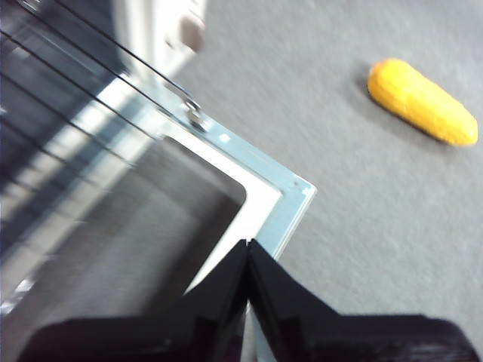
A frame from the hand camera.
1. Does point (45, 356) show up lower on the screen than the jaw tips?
Yep.
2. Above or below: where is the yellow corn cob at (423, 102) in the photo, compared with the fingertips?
The yellow corn cob at (423, 102) appears above the fingertips in the photo.
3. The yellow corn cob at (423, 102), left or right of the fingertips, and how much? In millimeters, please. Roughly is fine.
183 mm right, roughly.
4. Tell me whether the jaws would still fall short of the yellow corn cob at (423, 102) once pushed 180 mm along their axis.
Yep.
